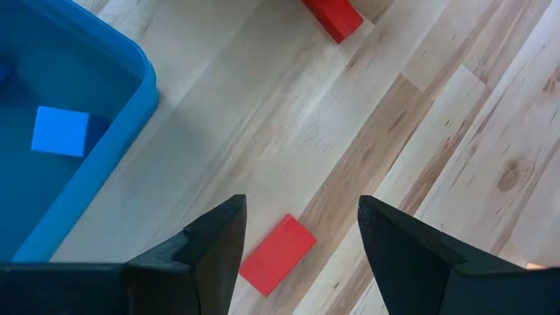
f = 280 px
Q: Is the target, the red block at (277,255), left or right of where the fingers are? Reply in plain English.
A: Aligning the TCP with the red block at (277,255) requires a shift to the left.
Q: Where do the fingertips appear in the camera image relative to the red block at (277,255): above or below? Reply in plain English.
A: In the camera image, the fingertips are above the red block at (277,255).
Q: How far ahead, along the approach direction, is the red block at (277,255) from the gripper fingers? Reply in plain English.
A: The remaining forward travel before the fingers are even with the red block at (277,255) is 8.7 cm.
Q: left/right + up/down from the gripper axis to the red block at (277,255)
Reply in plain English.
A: The in-plane displacement from the gripper axis to the red block at (277,255) amounts to 1.4 cm left and 9.0 cm down.
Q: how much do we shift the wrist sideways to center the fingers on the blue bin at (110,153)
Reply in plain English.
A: Centering the tool tip on the blue bin at (110,153) calls for a sideways translation of 12.1 cm left.
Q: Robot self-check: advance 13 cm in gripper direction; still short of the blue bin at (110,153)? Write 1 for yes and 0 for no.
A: 0
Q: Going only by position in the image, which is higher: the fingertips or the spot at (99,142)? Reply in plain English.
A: In the image, the spot at (99,142) appears higher than the fingertips.
